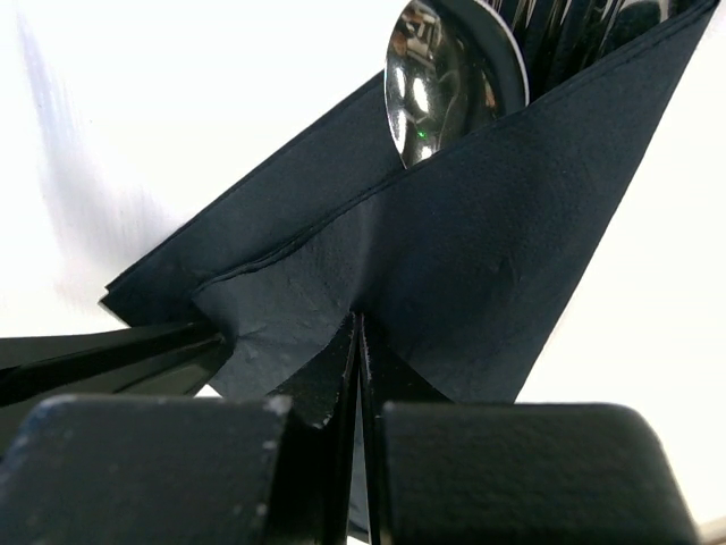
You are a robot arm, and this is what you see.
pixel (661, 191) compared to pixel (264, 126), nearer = Pixel (661, 191).
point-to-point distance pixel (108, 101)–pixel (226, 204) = 52 mm.
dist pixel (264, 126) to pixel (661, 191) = 107 mm.
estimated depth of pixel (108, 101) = 147 mm.
